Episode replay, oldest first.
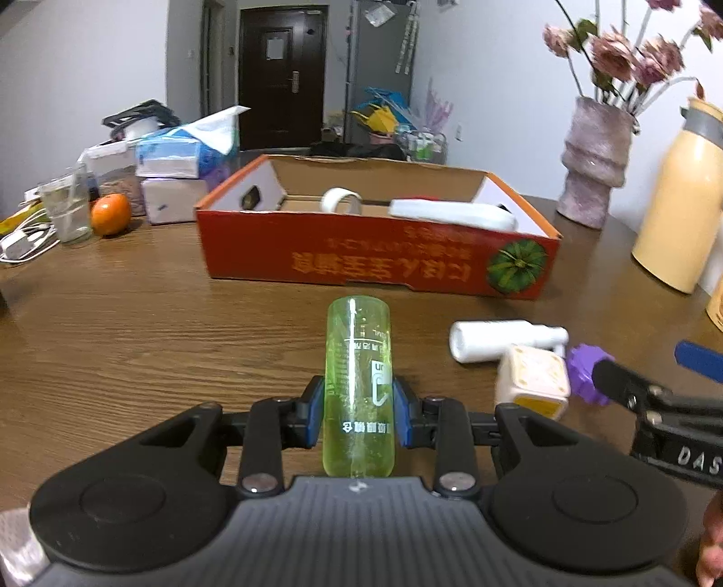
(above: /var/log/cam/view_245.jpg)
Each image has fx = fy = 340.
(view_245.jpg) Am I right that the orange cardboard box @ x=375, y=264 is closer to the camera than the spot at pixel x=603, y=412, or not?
no

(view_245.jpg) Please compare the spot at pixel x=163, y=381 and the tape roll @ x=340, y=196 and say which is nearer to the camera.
the spot at pixel x=163, y=381

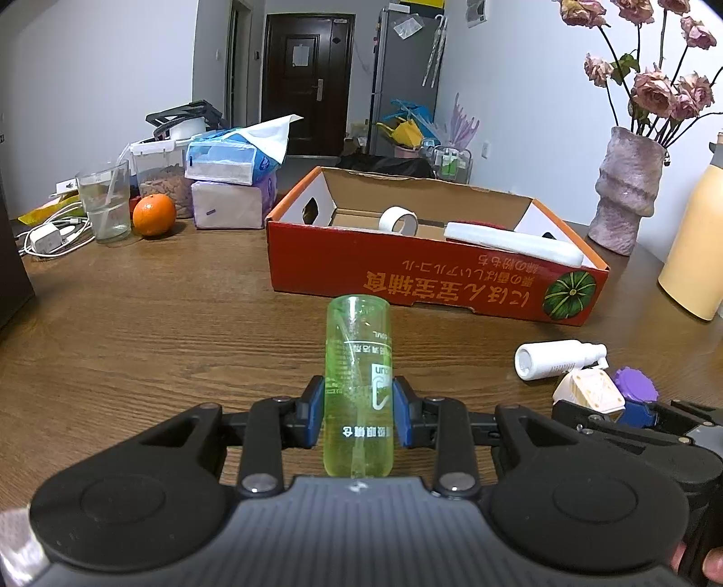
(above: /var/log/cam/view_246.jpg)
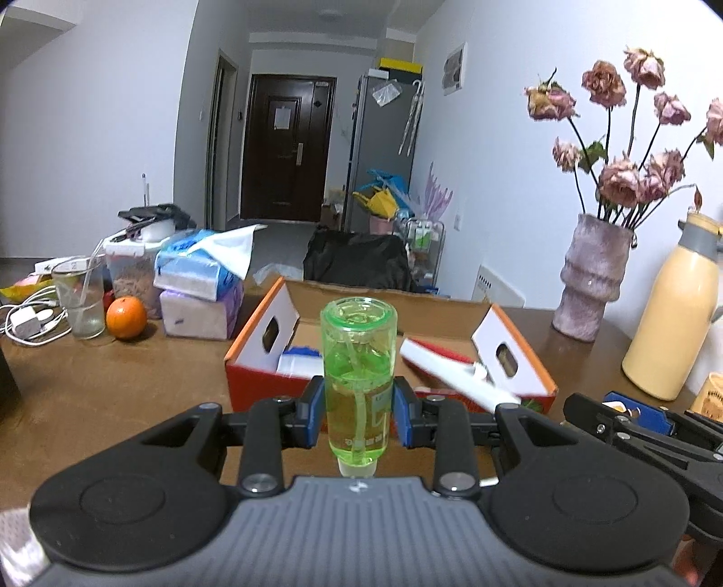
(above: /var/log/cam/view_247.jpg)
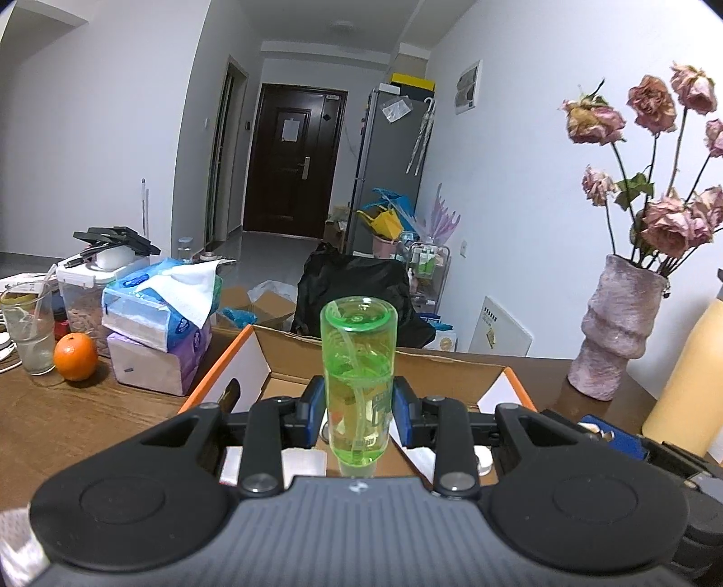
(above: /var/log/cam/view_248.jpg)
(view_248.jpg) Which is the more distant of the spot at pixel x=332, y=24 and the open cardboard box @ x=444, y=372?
the spot at pixel x=332, y=24

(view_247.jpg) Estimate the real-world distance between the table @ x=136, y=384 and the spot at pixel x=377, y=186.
approx. 262.5 centimetres

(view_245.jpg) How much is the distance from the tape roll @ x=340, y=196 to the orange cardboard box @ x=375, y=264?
approx. 13.5 centimetres

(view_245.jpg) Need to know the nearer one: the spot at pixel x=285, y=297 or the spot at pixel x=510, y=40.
the spot at pixel x=285, y=297

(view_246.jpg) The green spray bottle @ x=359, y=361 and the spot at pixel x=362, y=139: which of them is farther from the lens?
the spot at pixel x=362, y=139

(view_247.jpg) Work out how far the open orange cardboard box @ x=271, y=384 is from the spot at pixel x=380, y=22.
approx. 418.8 centimetres

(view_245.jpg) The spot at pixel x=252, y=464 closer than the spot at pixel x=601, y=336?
yes

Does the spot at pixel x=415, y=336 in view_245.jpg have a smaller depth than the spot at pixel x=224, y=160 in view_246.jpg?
yes

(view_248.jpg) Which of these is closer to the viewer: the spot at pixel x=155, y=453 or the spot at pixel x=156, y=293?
the spot at pixel x=155, y=453

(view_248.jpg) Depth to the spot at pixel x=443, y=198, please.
approx. 219.6 centimetres

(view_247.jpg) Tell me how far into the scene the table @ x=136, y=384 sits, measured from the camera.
approx. 32.6 centimetres

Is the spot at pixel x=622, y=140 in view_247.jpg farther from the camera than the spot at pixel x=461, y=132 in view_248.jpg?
no

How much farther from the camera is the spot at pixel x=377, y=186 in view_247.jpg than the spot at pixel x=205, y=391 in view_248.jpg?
242.6 centimetres

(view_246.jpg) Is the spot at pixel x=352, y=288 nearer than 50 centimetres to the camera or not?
yes

